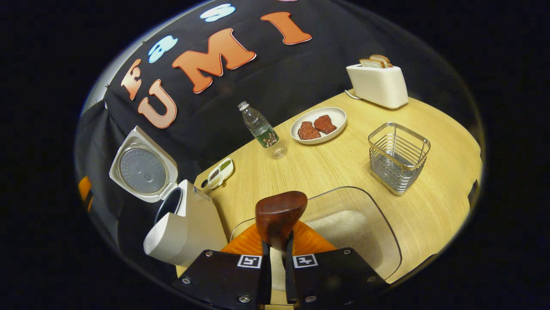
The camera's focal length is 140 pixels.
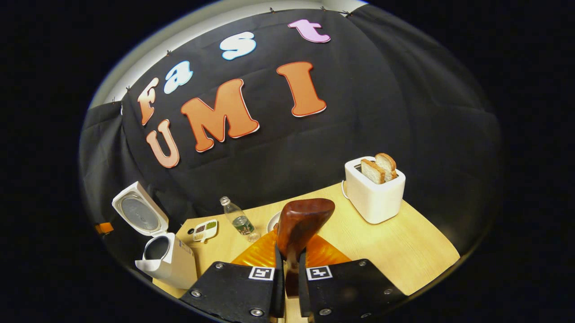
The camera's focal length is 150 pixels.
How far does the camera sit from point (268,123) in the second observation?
Approx. 24.7 in

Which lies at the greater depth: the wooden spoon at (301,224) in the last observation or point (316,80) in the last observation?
Point (316,80) in the last observation

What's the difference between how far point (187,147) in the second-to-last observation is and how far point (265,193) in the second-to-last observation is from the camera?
Approx. 16.3 in

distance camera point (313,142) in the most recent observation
Approx. 26.4 in

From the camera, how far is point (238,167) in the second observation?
Approx. 27.6 in

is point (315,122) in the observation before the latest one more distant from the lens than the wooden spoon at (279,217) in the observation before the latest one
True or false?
True

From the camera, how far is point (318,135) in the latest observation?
Approx. 25.9 in

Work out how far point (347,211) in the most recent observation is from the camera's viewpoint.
Approx. 18.2 in

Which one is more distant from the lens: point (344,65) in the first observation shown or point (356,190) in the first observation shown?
Point (344,65) in the first observation shown

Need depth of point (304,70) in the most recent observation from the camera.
Approx. 21.2 in

